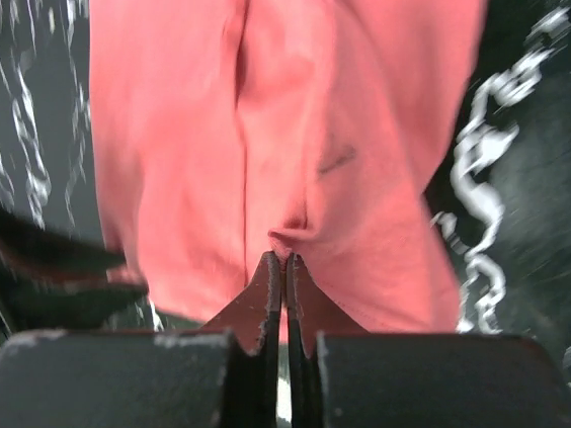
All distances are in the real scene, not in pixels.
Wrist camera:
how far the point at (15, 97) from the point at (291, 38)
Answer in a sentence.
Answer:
The point at (291, 38) lies at a distance from the point at (15, 97) of about 24.5 cm.
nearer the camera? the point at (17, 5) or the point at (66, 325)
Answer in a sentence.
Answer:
When the point at (17, 5) and the point at (66, 325) are compared by distance to the camera, the closer is the point at (66, 325).
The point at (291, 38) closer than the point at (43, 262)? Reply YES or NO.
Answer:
YES
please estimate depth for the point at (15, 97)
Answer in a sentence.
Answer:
From the viewpoint of this photo, the point at (15, 97) is 31.5 cm away.
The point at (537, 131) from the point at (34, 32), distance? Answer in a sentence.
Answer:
Between the point at (537, 131) and the point at (34, 32), the distance is 33.9 cm.
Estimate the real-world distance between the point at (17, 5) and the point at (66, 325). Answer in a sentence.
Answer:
A straight line from the point at (17, 5) to the point at (66, 325) would be 24.1 cm long.
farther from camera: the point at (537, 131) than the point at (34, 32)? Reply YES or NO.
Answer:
NO
